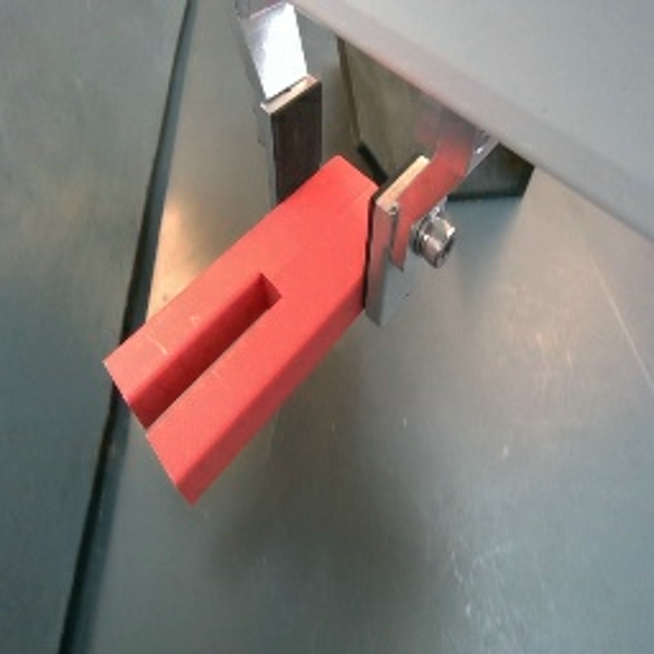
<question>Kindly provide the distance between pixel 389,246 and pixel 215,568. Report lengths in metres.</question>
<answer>About 0.112 metres, straight-line.</answer>
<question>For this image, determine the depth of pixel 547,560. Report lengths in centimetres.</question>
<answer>15.3 centimetres from the camera.</answer>
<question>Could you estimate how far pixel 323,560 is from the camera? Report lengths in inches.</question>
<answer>It's 6.1 inches away.</answer>
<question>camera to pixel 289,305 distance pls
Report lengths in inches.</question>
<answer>Somewhere near 5.3 inches.</answer>
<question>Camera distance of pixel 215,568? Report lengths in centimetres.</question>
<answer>About 15.3 centimetres from the camera.</answer>
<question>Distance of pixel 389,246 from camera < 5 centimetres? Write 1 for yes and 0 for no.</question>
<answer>0</answer>
